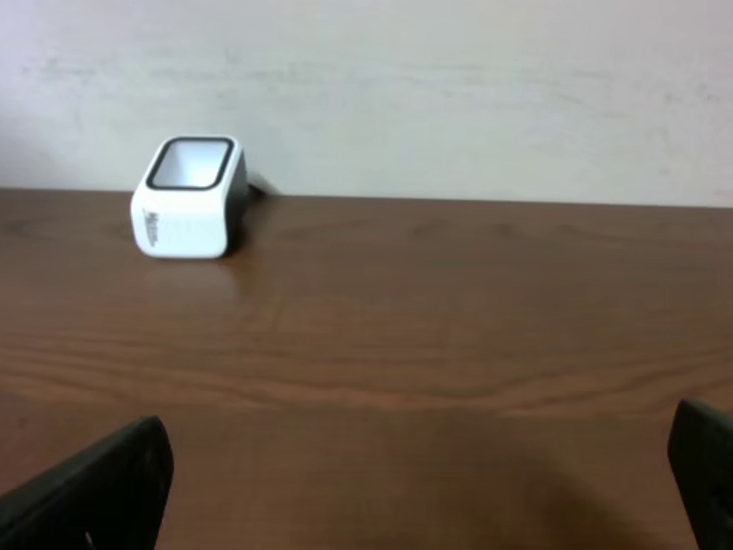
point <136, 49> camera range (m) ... 0.56
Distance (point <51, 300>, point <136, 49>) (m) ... 0.29
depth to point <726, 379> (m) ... 0.33
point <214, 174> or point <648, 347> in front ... point <648, 347>
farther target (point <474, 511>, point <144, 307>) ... point <144, 307>
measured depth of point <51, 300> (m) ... 0.44
